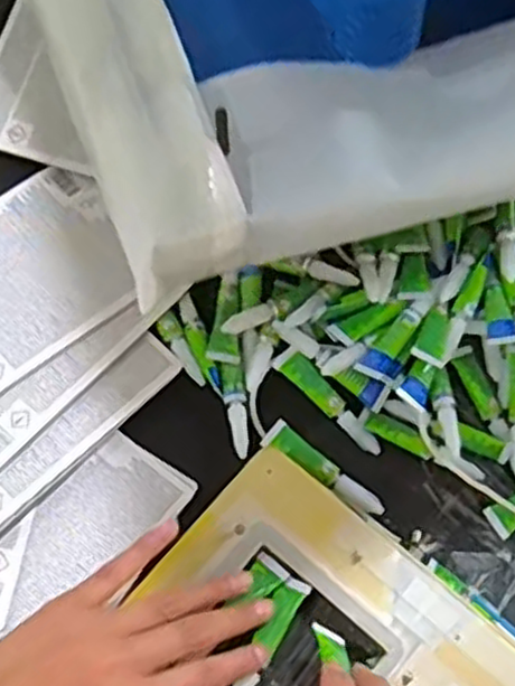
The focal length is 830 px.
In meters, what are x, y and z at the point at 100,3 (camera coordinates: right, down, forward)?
(-0.080, -0.174, 0.450)

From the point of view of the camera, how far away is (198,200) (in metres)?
0.417

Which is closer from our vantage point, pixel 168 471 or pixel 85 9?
pixel 85 9

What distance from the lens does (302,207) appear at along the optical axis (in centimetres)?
42.0

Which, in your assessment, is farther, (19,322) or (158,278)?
(19,322)

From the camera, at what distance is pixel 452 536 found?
0.483 meters

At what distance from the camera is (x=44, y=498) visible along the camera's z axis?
48.5 cm

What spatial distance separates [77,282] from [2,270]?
0.156ft

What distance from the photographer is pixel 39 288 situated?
1.709 feet

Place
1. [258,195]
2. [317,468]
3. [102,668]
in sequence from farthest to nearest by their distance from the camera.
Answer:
[317,468], [258,195], [102,668]

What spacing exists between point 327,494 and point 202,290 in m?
0.153

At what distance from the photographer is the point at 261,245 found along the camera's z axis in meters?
0.431

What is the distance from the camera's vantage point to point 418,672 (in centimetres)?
42.4

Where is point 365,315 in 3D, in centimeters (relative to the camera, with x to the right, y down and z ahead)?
(6.5, -1.7, 50.1)

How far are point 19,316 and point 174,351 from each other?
0.310 ft

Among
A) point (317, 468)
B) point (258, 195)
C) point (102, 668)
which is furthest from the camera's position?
point (317, 468)

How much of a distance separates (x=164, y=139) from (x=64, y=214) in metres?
0.143

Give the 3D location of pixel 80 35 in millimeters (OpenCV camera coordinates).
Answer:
(-91, -158, 449)

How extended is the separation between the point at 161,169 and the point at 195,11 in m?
0.086

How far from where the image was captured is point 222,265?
1.425ft

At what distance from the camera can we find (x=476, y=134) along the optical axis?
429 millimetres

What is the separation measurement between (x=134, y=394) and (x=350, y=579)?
0.168 m
